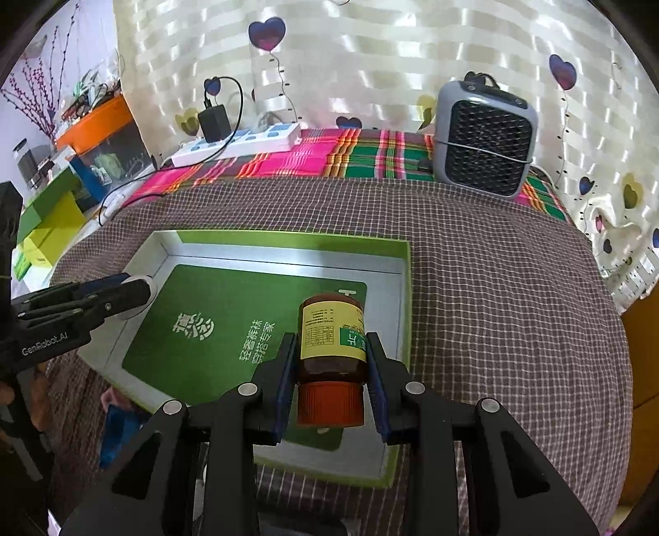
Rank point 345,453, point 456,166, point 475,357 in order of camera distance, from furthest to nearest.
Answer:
point 456,166 > point 475,357 > point 345,453

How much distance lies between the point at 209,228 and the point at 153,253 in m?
0.070

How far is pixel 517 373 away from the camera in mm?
130

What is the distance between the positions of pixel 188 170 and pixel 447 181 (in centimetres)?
42.1

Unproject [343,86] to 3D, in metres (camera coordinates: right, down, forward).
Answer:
(0.026, -0.317, 0.336)

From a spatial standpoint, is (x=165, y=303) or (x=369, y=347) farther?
(x=165, y=303)

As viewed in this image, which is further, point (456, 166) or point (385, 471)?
point (456, 166)

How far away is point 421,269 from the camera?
0.636ft

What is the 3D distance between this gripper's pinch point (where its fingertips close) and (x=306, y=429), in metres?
0.053

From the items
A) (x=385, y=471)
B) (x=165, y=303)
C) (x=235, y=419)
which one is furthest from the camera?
(x=165, y=303)

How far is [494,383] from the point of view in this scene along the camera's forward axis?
13.0 centimetres

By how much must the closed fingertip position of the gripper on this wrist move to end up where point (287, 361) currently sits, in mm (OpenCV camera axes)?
(-17, -4, -36)

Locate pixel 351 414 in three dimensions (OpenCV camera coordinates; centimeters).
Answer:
(0.9, 5.2, 8.6)

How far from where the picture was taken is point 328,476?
0.287ft

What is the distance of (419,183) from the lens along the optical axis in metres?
0.262

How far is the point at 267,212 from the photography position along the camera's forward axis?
25.8 cm

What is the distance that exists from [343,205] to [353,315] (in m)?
0.169

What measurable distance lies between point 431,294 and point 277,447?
0.148 metres

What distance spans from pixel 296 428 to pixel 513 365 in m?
0.150

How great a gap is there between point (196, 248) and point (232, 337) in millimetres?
100

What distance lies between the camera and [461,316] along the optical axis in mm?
164

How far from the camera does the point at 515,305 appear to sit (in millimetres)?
163

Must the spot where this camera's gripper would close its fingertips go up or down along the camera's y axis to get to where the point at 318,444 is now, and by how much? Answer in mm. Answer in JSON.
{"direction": "down", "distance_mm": 58}

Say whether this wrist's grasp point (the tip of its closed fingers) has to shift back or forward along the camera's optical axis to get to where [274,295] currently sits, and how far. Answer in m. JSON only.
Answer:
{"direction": "forward", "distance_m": 0.058}

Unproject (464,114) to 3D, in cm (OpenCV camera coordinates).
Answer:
(13.5, -16.0, 18.5)

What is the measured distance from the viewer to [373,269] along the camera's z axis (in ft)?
0.618

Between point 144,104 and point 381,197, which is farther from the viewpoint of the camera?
point 144,104
